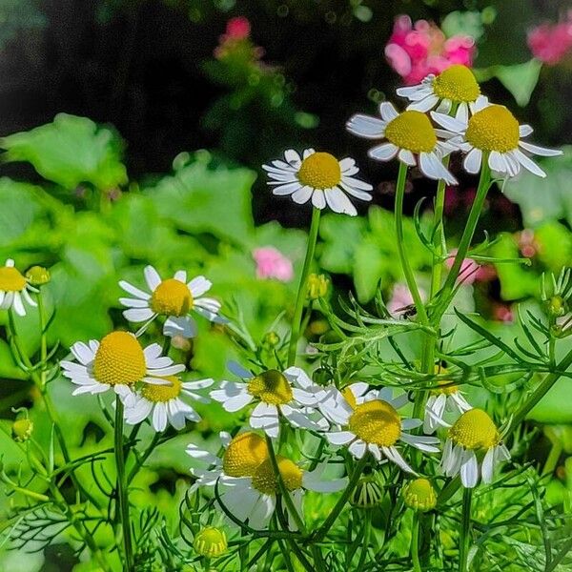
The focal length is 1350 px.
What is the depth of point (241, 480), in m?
0.227
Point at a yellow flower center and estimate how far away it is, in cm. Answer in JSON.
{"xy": [493, 130], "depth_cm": 22.8}
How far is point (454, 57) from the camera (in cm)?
52.9
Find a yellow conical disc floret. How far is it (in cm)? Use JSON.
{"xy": [119, 359], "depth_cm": 23.5}
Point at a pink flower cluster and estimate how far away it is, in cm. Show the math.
Position in the image: (425, 50)
Endpoints: (385, 47), (474, 52)
Size in the image = sqrt((474 - 385)**2 + (52 - 47)**2) = 89 px
Real size ~ 3.5 cm
Depth = focal length * real size / size in the image = 1350 * 3.5 / 89 = 53.1 cm
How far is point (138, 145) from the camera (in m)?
0.667
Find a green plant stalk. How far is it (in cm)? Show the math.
Position in the image: (302, 285)
Endpoints: (289, 365), (317, 209)
Size in the image = sqrt((317 - 289)**2 + (365 - 209)**2) = 158 px
Real size ~ 2.9 cm
Depth = focal length * real size / size in the image = 1350 * 2.9 / 158 = 24.8 cm
